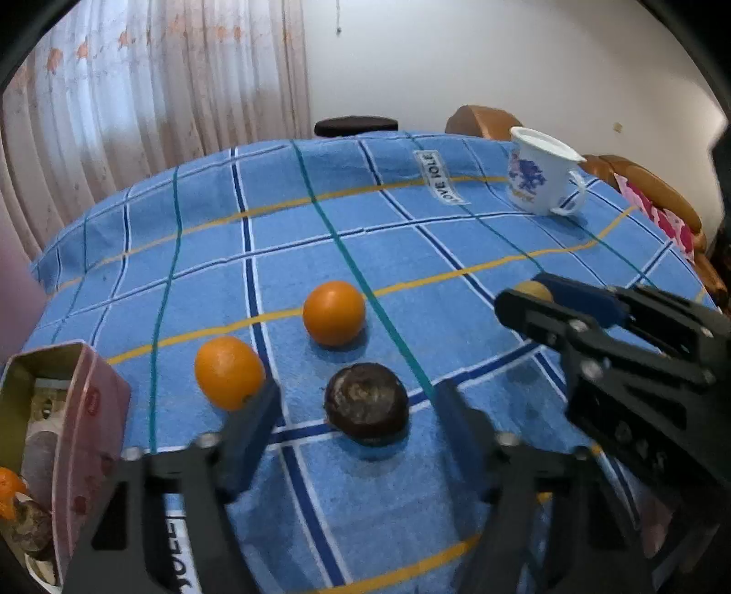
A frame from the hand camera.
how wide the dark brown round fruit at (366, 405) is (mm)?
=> My estimate is 37 millimeters.
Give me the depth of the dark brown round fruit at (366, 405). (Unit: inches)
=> 4.4 inches or so.
